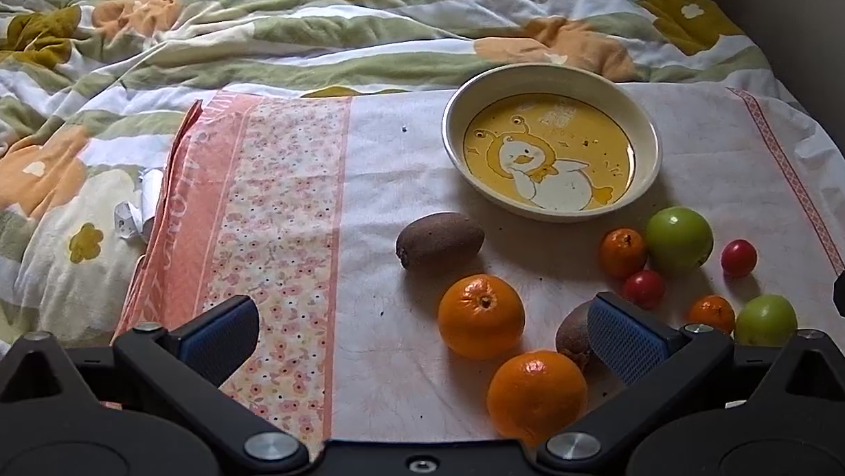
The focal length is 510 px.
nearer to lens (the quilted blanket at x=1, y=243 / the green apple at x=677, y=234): the green apple
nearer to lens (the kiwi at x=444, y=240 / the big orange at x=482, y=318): the big orange
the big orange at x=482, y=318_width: 0.056 m
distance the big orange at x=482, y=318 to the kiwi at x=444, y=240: 0.071 m
